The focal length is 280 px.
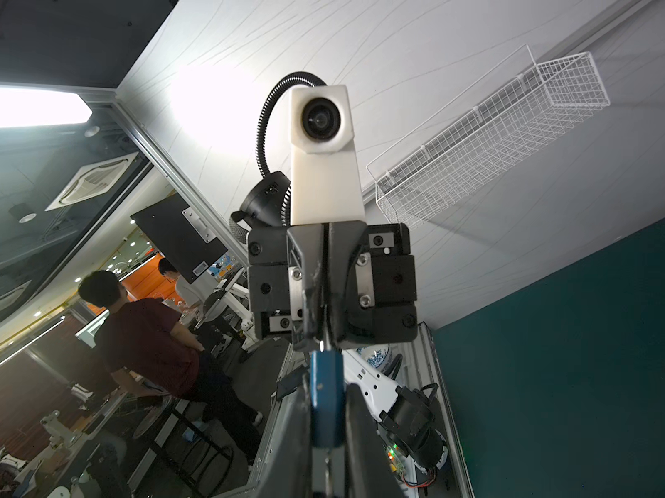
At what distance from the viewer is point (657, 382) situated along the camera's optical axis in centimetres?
41.3

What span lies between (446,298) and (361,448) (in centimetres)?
76.1

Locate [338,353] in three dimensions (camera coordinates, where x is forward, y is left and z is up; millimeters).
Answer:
(88, -2, -30)

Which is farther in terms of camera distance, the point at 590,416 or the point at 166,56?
the point at 166,56

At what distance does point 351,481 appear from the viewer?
0.067 meters

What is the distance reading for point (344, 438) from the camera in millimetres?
80

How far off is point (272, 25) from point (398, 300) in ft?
2.031

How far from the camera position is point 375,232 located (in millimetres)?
187

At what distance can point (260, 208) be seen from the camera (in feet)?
0.814

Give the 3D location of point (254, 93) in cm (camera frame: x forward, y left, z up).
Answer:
(61.6, 17.3, 32.8)

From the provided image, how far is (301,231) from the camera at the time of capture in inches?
6.22

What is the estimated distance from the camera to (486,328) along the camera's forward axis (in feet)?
2.186

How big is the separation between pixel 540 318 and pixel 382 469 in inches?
27.21

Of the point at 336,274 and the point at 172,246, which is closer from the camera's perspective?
the point at 336,274

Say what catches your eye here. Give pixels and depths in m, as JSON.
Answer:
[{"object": "blue block", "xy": [326, 396], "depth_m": 0.083}]

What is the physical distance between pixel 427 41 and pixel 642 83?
1.351ft

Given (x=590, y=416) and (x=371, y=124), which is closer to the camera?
(x=590, y=416)

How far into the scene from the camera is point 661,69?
51.3cm
